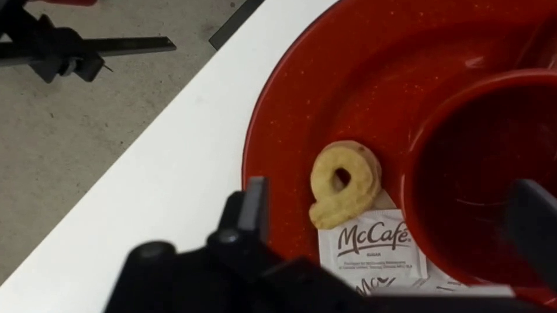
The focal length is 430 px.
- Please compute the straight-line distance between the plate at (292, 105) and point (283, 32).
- 4.7 cm
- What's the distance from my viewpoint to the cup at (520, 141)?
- 23.0 cm
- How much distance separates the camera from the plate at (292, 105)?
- 24.9 cm
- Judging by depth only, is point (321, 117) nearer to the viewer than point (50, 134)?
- Yes
